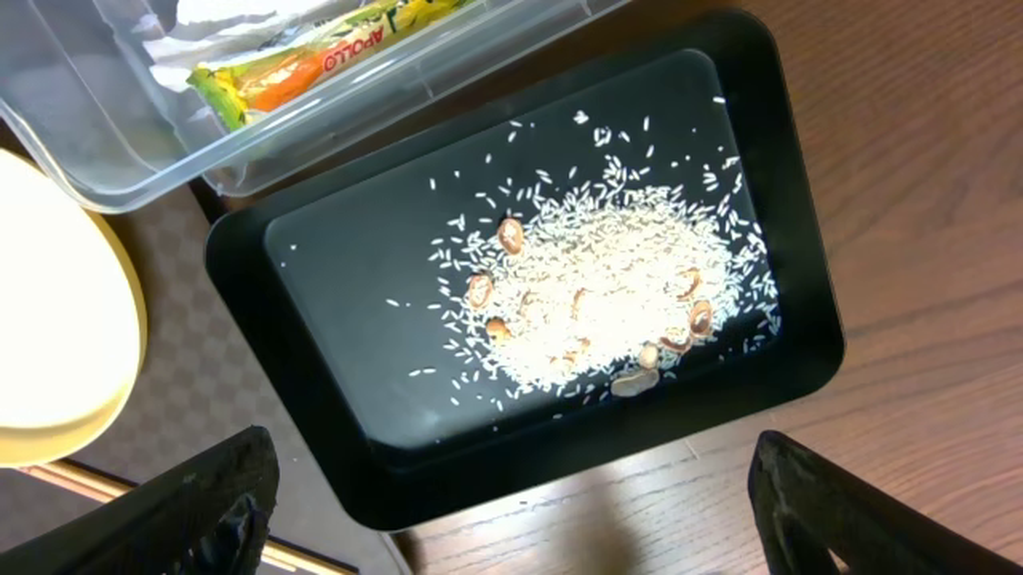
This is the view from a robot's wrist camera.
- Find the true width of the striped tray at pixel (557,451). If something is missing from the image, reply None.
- None
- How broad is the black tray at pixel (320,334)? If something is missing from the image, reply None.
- 271 millimetres
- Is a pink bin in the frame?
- no
